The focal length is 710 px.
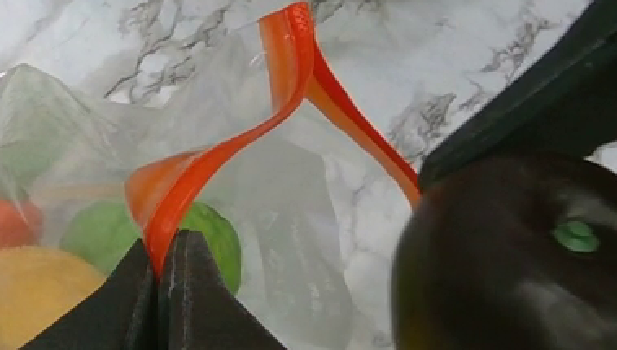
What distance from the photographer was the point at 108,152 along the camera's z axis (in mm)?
402

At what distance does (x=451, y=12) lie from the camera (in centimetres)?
58.2

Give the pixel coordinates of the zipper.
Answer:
(292,75)

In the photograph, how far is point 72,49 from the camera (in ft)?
1.392

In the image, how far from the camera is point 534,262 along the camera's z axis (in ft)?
0.447

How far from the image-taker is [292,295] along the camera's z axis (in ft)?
1.361

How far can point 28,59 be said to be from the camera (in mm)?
409

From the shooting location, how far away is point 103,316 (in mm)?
93

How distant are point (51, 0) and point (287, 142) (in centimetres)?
17.8

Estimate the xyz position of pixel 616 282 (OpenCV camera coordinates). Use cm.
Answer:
(5.5, 1.9, 13.7)

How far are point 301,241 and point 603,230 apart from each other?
0.970 ft

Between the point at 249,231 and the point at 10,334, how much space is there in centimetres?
22.0

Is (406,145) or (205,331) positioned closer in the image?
(205,331)

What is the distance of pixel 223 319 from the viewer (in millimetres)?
94

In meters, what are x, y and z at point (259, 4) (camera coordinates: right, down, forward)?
(-0.036, -0.122, 0.503)

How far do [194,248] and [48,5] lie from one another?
0.357 metres

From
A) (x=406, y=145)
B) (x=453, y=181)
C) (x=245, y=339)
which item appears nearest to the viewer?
(x=245, y=339)

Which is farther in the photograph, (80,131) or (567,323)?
(80,131)
